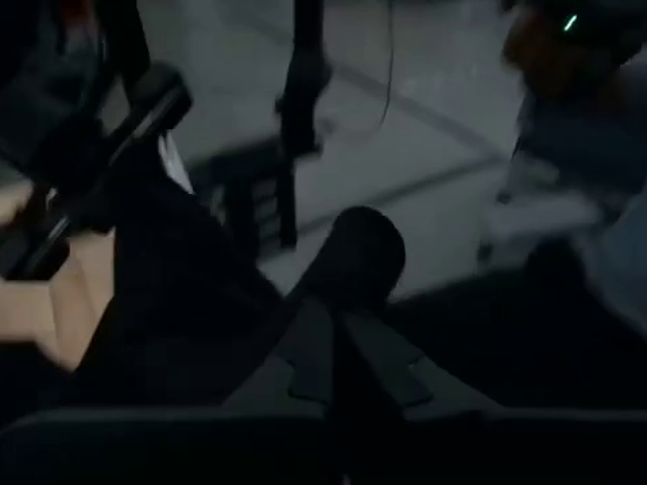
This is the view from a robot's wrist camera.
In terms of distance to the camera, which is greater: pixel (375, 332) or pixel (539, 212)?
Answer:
Pixel (539, 212)
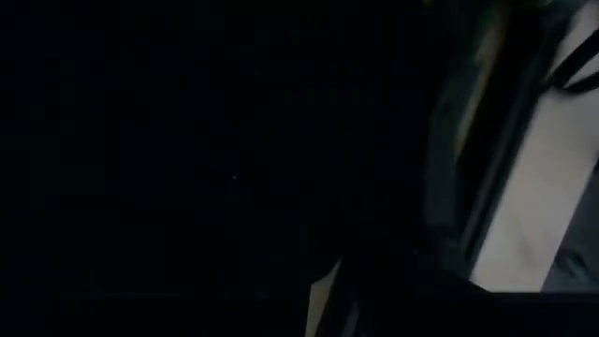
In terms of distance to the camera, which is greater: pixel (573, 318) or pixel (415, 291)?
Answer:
Pixel (415, 291)
